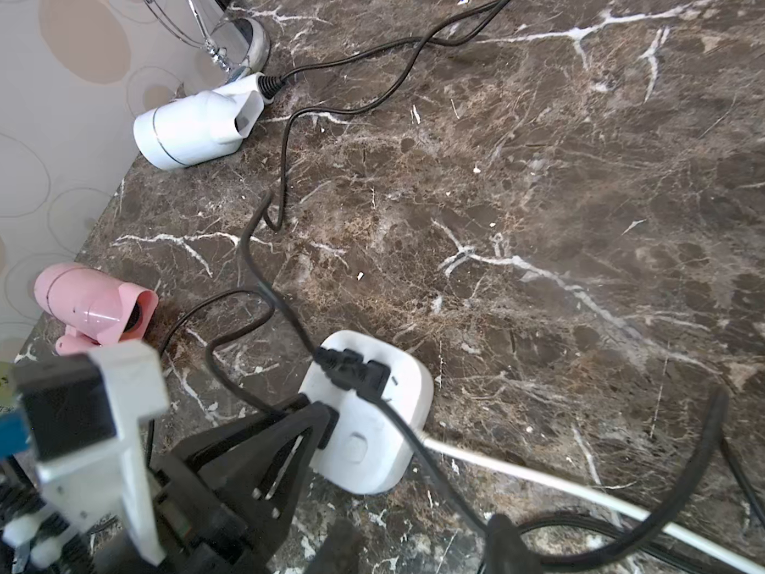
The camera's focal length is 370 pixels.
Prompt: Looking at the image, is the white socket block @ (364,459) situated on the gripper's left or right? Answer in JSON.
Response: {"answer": "left"}

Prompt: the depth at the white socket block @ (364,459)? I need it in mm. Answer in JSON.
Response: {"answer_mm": 257}

